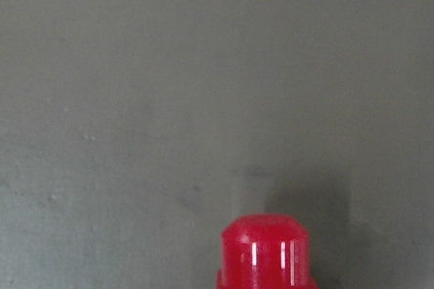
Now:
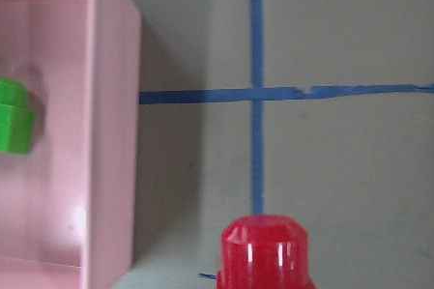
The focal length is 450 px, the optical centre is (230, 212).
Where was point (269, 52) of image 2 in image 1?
out of view
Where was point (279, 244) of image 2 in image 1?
moved
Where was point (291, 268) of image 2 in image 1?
moved
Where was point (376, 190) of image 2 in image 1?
[87, 58]
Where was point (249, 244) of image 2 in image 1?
moved
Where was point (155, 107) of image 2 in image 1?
out of view
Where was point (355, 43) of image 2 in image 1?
out of view
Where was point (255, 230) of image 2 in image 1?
moved
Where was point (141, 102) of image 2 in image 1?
out of view
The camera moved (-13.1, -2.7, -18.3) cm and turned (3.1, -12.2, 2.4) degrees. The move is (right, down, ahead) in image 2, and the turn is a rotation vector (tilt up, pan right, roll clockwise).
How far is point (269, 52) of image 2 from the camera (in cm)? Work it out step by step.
Same point in image 1: out of view, so can't triangulate
Depth ≈ 35.2 cm
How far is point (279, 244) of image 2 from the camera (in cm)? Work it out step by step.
Same point in image 1: it moved, so can't triangulate
Depth ≈ 13.5 cm
